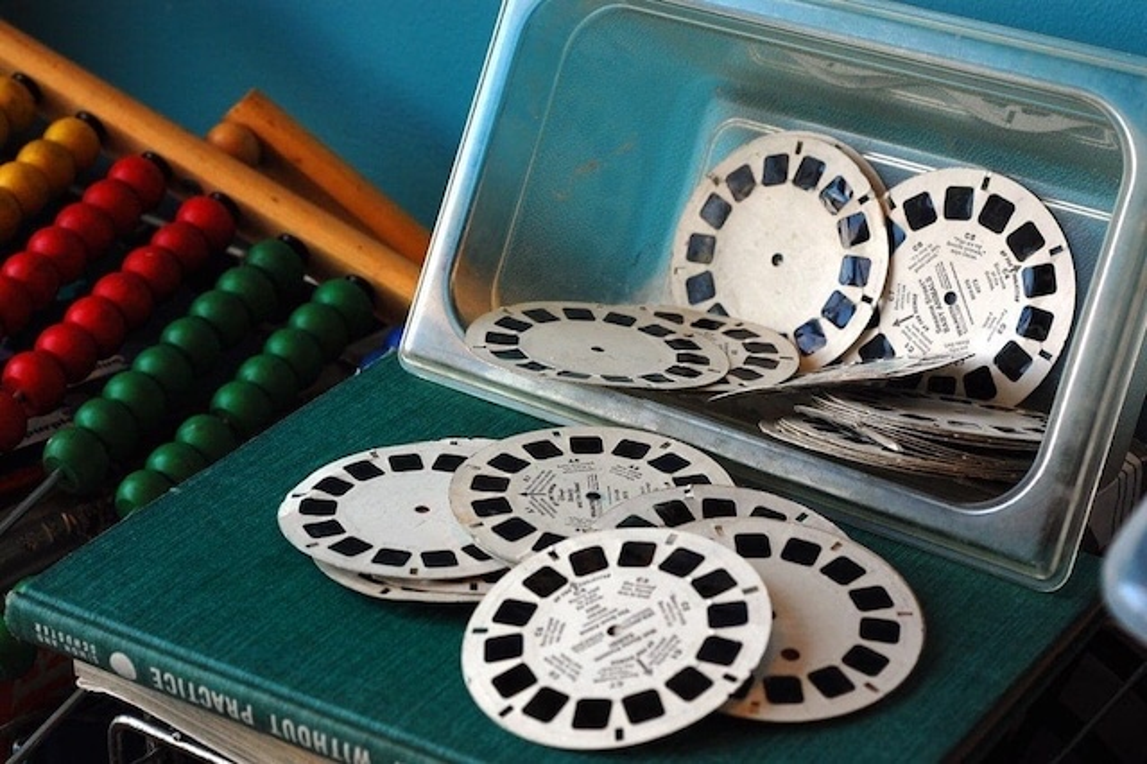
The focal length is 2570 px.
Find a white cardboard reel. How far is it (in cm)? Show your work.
Position in the image: (617, 637)
Opposite edges: (463, 673), (767, 601)
Apparent size = √((767 − 463)² + (673 − 601)²) = 312 px
Physical size ≈ 9.0 cm
Depth = focal length × physical size / apparent size = 2570 × 9.0 / 312 = 74.1 cm
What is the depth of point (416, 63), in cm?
110.5
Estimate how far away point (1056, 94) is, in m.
0.798
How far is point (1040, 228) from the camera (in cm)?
84.5
